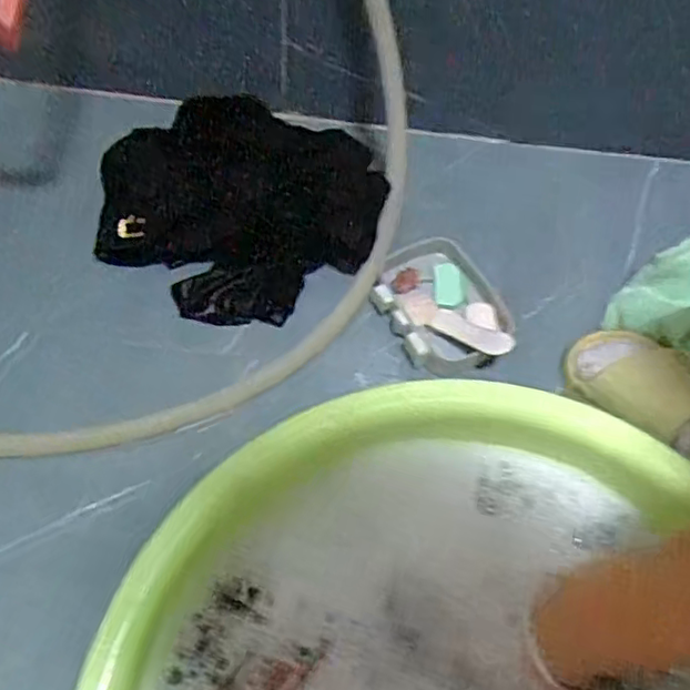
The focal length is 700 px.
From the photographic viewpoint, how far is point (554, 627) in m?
0.403

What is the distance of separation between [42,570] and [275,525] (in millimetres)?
227

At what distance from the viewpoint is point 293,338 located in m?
0.639

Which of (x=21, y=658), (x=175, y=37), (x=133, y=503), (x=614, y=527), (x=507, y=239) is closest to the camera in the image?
(x=614, y=527)

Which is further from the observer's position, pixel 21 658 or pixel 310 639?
pixel 21 658

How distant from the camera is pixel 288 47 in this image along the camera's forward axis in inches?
28.32

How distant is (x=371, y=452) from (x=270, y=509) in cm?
7.1

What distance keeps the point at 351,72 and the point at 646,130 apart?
324 mm

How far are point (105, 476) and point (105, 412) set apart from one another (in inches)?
2.24

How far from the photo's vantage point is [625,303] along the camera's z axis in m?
0.690

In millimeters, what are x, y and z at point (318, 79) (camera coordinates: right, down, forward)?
(-28, -283, 747)

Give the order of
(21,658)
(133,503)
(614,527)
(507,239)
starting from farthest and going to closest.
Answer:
(507,239), (133,503), (21,658), (614,527)

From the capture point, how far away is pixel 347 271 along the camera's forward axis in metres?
0.668

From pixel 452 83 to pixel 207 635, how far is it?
644 millimetres

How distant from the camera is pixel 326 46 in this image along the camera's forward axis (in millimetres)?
707

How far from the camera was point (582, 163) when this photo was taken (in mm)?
798

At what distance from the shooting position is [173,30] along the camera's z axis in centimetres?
71.9

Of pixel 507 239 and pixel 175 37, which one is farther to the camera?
pixel 507 239

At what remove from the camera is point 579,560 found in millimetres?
421

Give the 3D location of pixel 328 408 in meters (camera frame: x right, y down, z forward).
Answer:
(-0.010, 0.039, 0.431)

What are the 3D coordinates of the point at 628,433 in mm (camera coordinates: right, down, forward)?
(173, 54, 426)

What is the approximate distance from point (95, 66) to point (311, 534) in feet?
1.951

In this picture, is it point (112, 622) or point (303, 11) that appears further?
point (303, 11)
